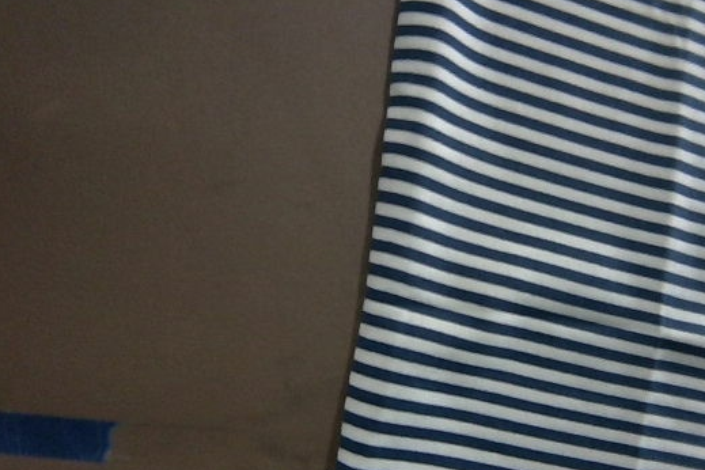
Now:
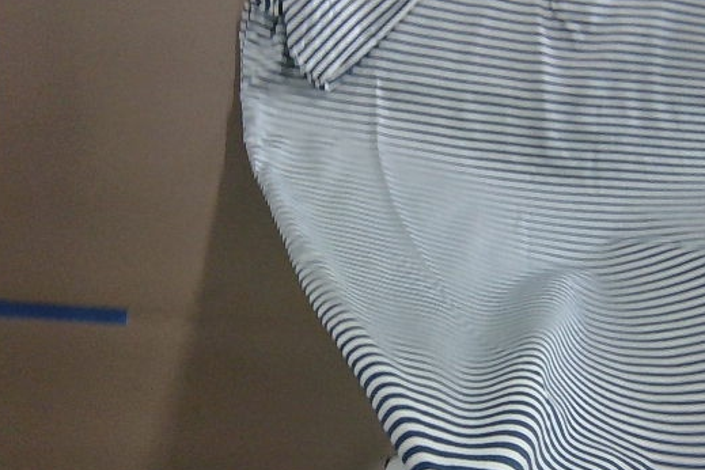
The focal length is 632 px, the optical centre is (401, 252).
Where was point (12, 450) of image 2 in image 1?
out of view
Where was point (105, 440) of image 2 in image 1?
out of view
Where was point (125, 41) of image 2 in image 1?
out of view
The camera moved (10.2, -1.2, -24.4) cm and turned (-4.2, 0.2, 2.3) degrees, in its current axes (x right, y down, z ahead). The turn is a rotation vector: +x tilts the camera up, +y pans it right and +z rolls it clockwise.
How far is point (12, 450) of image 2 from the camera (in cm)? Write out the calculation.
Match in image 1: out of view, so can't triangulate
Estimated depth ≈ 39.4 cm
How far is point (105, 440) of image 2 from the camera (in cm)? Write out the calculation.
Match in image 1: out of view, so can't triangulate
Estimated depth ≈ 40.4 cm
